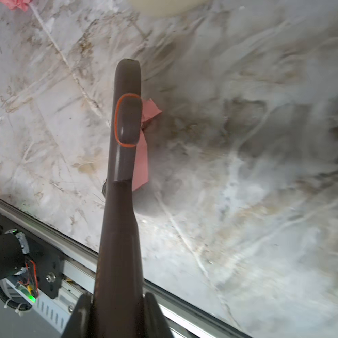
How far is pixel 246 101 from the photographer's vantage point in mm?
223

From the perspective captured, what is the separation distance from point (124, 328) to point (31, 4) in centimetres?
43.0

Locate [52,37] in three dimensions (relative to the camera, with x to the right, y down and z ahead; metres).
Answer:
(-0.168, -0.180, 0.307)

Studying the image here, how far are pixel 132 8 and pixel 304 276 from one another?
295mm

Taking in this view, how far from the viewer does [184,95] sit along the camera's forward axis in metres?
0.24

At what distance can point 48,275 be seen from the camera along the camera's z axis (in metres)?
0.30

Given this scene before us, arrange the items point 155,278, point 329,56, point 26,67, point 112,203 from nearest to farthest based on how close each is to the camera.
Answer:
point 112,203
point 329,56
point 155,278
point 26,67

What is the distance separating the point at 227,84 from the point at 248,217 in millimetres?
113

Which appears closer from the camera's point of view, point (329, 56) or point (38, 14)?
point (329, 56)

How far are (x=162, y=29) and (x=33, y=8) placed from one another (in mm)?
231

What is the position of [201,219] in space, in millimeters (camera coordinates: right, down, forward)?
(29, 47, 239)

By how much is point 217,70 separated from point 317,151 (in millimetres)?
103

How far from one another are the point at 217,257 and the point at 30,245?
0.28 m

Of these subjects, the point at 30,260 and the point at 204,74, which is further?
the point at 30,260

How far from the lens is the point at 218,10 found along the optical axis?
0.23 metres

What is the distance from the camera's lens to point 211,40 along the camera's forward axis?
0.23 m

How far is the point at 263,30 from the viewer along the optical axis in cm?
21.7

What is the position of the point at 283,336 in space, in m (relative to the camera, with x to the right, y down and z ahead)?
(0.092, 0.133, 0.217)

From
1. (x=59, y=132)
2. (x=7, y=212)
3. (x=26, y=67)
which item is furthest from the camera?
(x=7, y=212)

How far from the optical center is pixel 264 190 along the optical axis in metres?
0.22

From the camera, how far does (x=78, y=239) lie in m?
0.30

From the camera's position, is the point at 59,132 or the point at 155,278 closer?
the point at 155,278

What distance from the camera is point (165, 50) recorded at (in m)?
0.25
